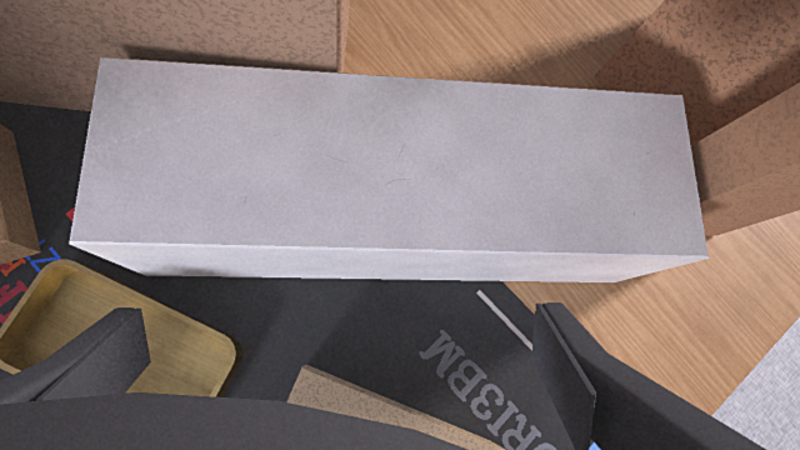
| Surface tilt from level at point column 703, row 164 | 90° |
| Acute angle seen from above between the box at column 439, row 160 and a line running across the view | 0° |
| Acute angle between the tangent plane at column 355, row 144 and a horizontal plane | 0° |
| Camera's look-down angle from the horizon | 74° |
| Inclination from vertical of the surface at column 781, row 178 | 0° |
